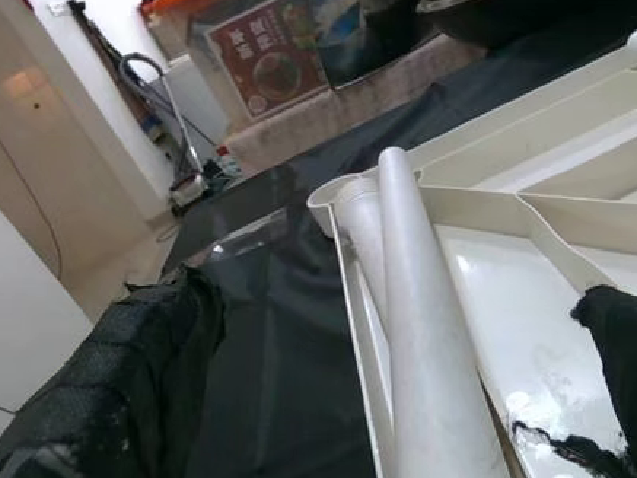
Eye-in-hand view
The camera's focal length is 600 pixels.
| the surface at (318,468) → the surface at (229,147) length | 36.1 inches |
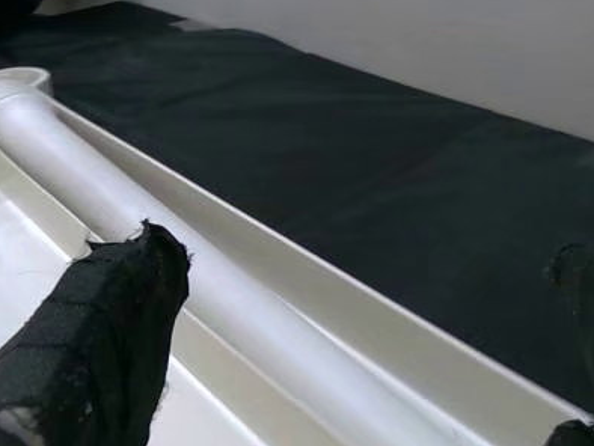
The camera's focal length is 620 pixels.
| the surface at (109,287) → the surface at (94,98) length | 18.0 inches |
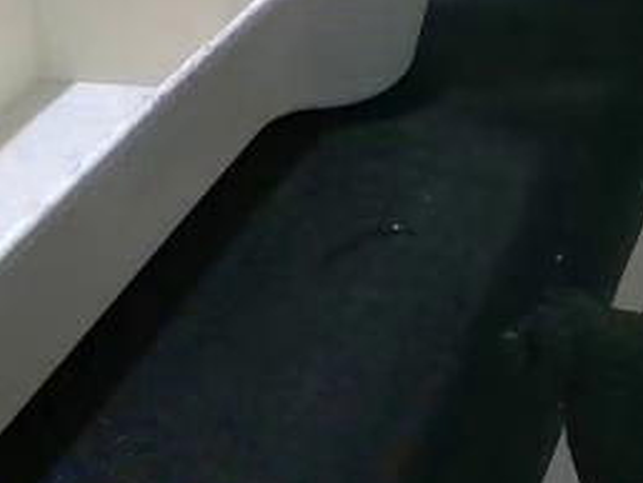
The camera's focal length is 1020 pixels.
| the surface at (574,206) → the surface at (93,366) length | 4.8 inches |
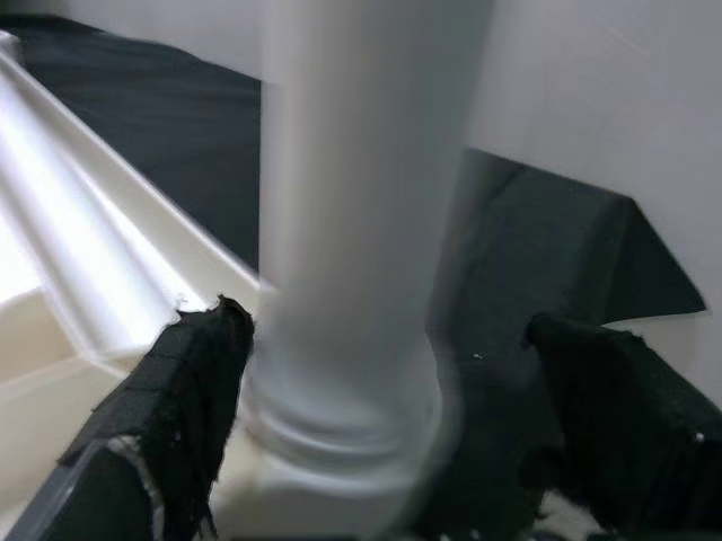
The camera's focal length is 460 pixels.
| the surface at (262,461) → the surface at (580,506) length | 2.5 inches |
